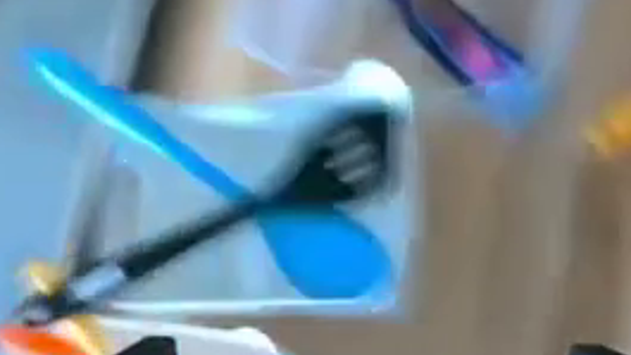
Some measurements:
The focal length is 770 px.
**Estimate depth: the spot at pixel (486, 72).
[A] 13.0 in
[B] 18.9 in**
B

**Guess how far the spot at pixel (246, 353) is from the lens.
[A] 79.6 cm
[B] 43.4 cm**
B

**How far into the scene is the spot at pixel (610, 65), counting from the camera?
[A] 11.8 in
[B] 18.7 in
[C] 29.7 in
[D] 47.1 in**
B

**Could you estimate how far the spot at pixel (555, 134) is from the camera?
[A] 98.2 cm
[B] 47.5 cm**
B

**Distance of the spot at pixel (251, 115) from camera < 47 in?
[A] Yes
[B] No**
A

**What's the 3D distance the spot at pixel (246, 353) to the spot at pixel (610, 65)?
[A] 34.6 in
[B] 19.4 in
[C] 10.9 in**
C

